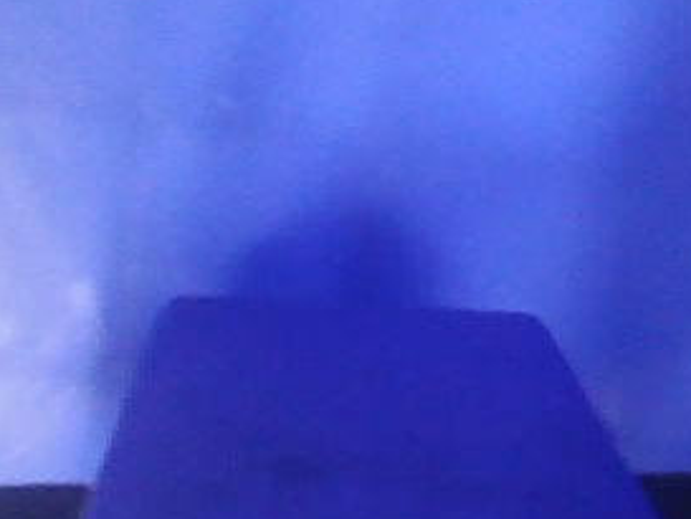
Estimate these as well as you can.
Of point (535, 353) and point (180, 97), which sits deeper in the scene? Point (180, 97).
Quick one: point (342, 464) or point (484, 188), which is farther out from the camera? Point (484, 188).
Give the depth of point (234, 292) relative to the camera. (in inches) 6.2in.
Guess how far point (122, 21) is from the lens. (in inches) 6.0in.
Please report the distance between the lens and point (135, 216). (in inches) 6.2in.
